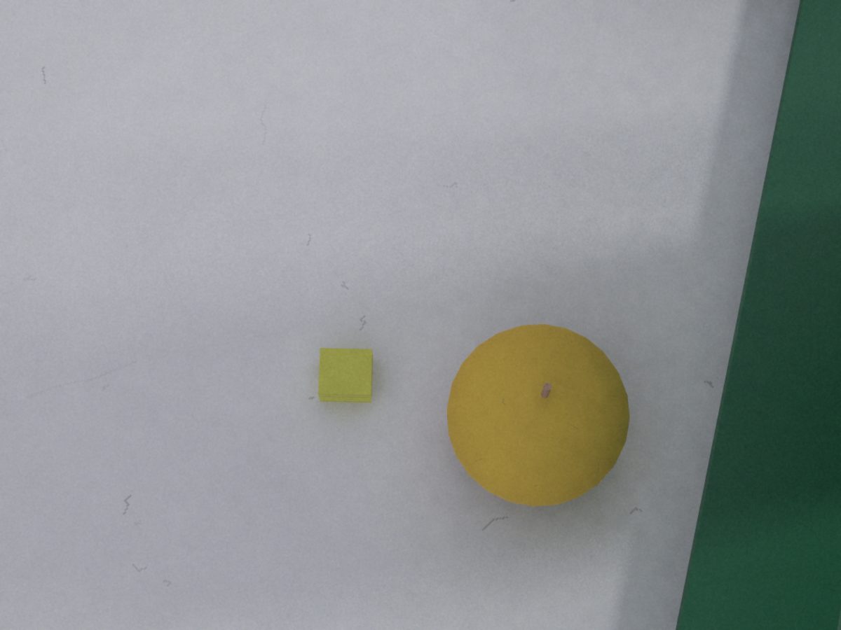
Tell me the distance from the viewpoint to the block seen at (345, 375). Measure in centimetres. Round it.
It's 56 centimeters away.
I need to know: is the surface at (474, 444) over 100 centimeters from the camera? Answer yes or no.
No
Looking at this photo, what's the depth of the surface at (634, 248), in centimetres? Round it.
The camera is 59 centimeters from the surface at (634, 248).
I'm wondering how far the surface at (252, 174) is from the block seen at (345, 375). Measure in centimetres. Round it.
It comes to 9 centimeters.
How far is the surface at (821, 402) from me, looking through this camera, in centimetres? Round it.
It's 56 centimeters away.
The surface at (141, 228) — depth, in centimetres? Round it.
The surface at (141, 228) sits about 59 centimeters away.
